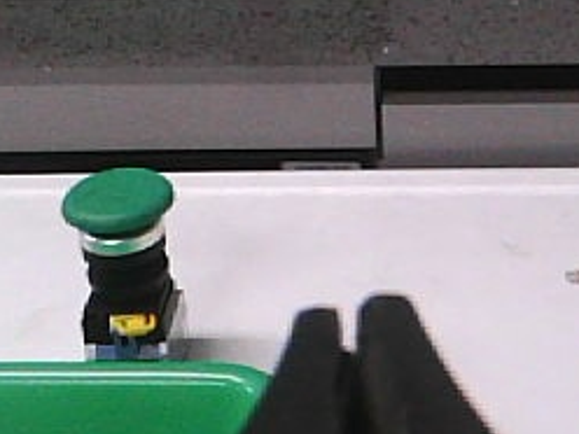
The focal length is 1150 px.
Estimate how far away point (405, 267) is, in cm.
48.6
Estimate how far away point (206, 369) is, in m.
0.386
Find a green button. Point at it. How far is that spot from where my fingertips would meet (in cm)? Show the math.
Where the fingertips would meet: at (372, 390), depth: about 11.7 cm
Green button: at (120, 201), depth: about 39.4 cm
Forward = object depth - fingertip depth = 39.4 - 11.7 = 27.7 cm
Right of the fingertips: about -7.9 cm
Down from the fingertips: about 1.1 cm
Straight-line distance = sqrt(forward^2 + right^2 + down^2) = sqrt(27.7^2 + (-7.9)^2 + 1.1^2) = 28.8 cm
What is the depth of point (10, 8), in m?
0.534
